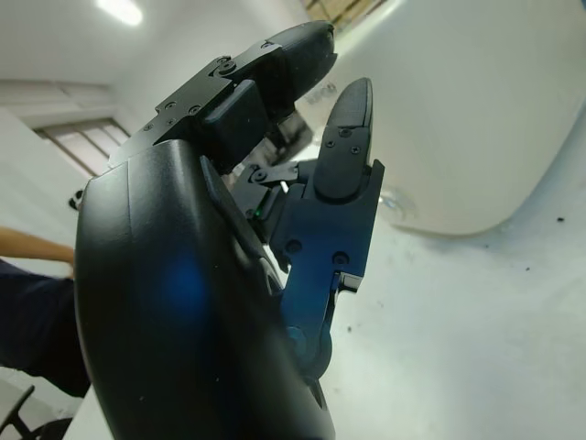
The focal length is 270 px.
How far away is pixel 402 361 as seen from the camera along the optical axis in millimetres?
179

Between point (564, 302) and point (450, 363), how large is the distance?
0.229ft

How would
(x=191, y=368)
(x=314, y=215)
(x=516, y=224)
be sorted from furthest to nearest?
1. (x=516, y=224)
2. (x=314, y=215)
3. (x=191, y=368)

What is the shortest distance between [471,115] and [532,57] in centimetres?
5.7

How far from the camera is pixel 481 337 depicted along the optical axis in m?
0.16

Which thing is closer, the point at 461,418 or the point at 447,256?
the point at 461,418

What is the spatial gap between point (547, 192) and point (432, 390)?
0.528 ft

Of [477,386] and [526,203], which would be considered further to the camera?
[526,203]

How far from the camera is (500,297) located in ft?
0.55

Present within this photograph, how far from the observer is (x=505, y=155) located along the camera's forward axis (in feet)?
0.58

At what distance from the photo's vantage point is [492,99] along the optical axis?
6.41 inches

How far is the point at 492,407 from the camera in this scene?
5.28 inches

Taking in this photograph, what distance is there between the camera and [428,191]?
0.20 meters

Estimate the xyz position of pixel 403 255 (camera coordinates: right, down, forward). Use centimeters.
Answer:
(10.4, 3.8, 24.1)

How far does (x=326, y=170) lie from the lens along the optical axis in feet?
0.22

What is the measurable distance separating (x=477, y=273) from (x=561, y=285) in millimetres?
44

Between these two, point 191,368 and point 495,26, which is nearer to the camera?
point 191,368

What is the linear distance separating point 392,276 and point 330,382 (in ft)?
0.32

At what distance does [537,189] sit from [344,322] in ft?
0.59

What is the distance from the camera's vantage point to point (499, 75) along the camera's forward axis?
160 millimetres

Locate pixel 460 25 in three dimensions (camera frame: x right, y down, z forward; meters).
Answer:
(0.094, -0.101, 0.145)

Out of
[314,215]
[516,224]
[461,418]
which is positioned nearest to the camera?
[314,215]

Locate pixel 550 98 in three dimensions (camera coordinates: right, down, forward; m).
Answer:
(0.180, -0.077, 0.180)
